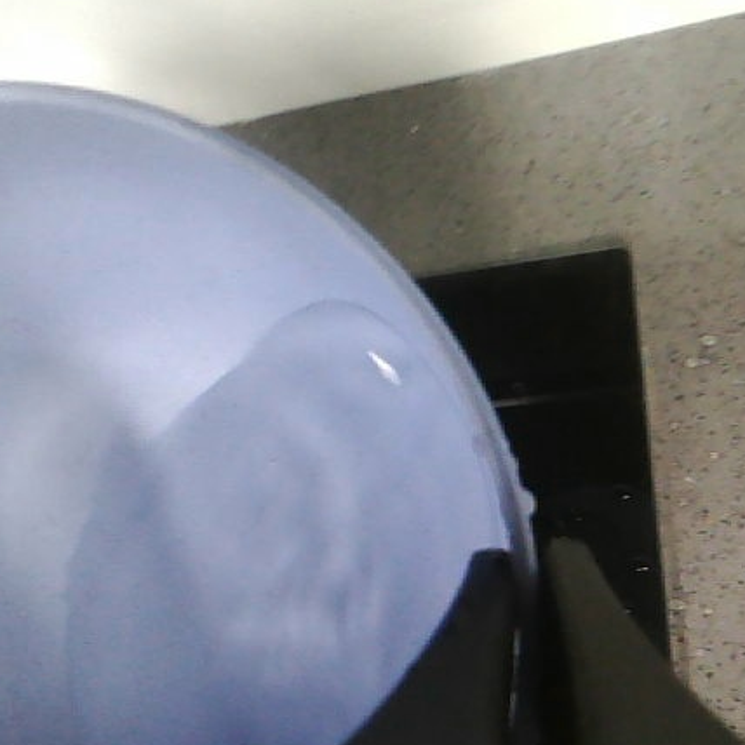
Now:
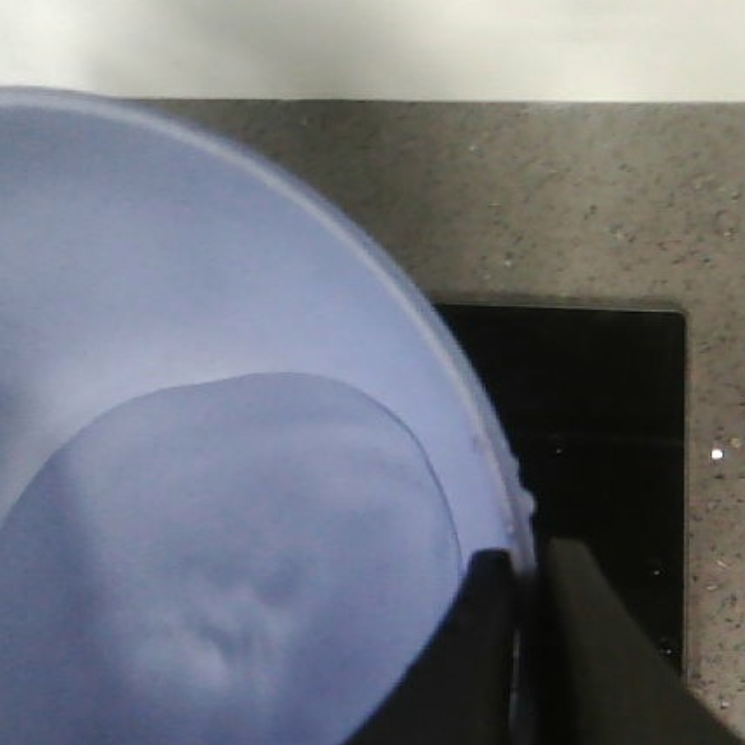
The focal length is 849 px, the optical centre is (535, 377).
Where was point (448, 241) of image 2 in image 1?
[402, 221]
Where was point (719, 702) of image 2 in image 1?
[703, 610]
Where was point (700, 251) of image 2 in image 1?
[636, 184]
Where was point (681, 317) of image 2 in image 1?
[624, 252]
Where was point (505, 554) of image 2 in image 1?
on the gripper
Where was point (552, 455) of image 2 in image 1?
[518, 403]
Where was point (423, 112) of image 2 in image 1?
[366, 105]
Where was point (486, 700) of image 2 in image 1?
on the gripper
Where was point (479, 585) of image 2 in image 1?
on the gripper
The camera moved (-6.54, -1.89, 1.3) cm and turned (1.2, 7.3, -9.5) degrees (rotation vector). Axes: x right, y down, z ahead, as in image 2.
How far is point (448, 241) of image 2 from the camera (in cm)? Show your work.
Match in image 1: (402, 221)
Lens distortion: small
Without the rotation = (402, 221) rotated by (-1.2, -7.3, 9.5) degrees = (317, 206)
Shift in x = 317 − 448 = -131 px
Pixels from centre = 317 − 535 = -218 px
Depth = (focal length × move right − pixels from centre × move ahead) ÷ shift = (849 × (-6.54) − (-218) × 1.3) ÷ (-131) = (-5552.46 − (-283.4)) ÷ (-131) = -5269.06 ÷ (-131) = 40.2 cm
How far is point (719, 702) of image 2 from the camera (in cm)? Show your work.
Match in image 1: (703, 610)
Lens distortion: small
Without the rotation = (703, 610) rotated by (-1.2, -7.3, 9.5) degrees = (552, 641)
Shift in x = 552 − 719 = -167 px
Pixels from centre = 552 − 535 = 17 px
Depth = (focal length × move right − pixels from centre × move ahead) ÷ shift = (849 × (-6.54) − 17 × 1.3) ÷ (-167) = (-5552.46 − 22.1) ÷ (-167) = -5574.56 ÷ (-167) = 33.4 cm
